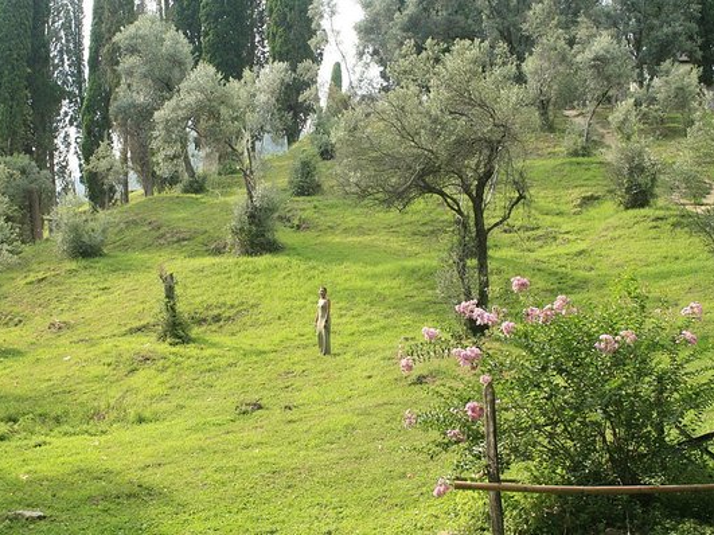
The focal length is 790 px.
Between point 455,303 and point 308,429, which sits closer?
point 308,429

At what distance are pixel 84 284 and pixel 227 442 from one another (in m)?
18.1

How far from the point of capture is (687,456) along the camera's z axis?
8702 mm

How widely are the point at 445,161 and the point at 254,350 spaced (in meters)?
7.52

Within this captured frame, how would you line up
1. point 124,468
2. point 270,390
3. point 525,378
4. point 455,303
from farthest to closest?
point 455,303 → point 270,390 → point 124,468 → point 525,378

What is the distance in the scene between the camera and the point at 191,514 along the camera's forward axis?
11.5 meters

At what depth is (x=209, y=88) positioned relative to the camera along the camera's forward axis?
35.5 metres

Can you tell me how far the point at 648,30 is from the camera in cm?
5425

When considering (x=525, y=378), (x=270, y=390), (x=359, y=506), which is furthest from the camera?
(x=270, y=390)

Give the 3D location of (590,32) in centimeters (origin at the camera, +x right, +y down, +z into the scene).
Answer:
(1447, -1451, 4899)

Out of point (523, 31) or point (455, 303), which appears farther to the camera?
point (523, 31)

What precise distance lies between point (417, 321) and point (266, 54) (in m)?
42.9

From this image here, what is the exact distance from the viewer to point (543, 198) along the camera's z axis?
120 ft

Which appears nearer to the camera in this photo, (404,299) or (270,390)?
(270,390)

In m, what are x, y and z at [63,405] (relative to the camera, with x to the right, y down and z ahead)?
(-7.04, 3.31, 18.96)

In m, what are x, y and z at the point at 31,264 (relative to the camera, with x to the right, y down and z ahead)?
(-14.47, -0.15, 35.07)

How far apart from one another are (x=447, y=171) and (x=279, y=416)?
8594 millimetres

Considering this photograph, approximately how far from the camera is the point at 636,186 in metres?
32.3

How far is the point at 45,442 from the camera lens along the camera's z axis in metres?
16.1

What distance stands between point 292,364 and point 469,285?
5.55 metres

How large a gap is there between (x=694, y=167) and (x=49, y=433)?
875 inches

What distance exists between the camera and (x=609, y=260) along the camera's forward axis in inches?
1085

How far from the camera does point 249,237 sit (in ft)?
104
